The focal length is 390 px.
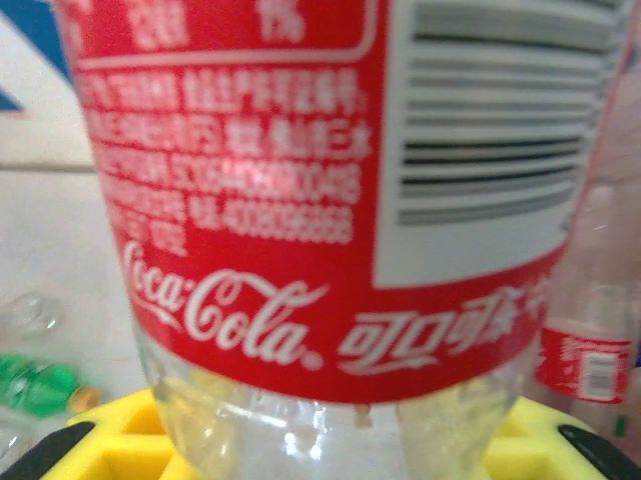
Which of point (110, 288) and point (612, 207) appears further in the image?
point (110, 288)

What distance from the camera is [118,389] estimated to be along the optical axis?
0.484 m

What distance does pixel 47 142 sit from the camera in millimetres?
648

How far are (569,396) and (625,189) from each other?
0.160 m

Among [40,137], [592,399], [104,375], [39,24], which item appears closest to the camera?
[592,399]

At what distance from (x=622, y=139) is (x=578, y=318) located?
13.1 centimetres

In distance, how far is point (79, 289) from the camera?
569 mm

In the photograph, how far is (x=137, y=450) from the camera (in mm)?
56

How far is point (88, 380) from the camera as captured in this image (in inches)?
19.61

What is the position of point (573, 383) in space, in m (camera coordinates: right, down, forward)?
(0.186, 0.105, 0.284)

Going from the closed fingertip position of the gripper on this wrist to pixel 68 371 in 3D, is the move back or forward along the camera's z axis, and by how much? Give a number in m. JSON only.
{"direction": "forward", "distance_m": 0.379}

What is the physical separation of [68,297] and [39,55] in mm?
323

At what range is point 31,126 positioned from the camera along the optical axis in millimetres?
616

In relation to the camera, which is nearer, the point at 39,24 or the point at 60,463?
the point at 60,463

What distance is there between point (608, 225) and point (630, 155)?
2.04 inches

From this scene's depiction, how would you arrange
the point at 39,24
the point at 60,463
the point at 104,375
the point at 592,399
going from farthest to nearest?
the point at 104,375, the point at 39,24, the point at 592,399, the point at 60,463

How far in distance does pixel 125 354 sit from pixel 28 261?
0.866 feet

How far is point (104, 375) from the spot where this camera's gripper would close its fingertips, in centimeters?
50.7

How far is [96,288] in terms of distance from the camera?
22.14 inches

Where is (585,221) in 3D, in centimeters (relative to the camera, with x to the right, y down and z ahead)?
(20.1, -1.4, 29.3)

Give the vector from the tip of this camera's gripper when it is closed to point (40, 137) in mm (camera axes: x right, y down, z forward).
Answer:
(-456, -202, 543)

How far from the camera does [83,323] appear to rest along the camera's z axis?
1.771 ft

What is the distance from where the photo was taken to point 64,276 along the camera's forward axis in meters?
0.586

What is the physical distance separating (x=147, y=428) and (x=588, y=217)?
32.8cm

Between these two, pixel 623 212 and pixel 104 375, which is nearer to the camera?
pixel 623 212

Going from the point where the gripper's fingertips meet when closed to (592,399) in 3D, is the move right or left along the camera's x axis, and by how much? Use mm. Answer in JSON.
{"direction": "right", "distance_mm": 194}

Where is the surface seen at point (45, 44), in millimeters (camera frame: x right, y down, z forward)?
(-319, -229, 456)
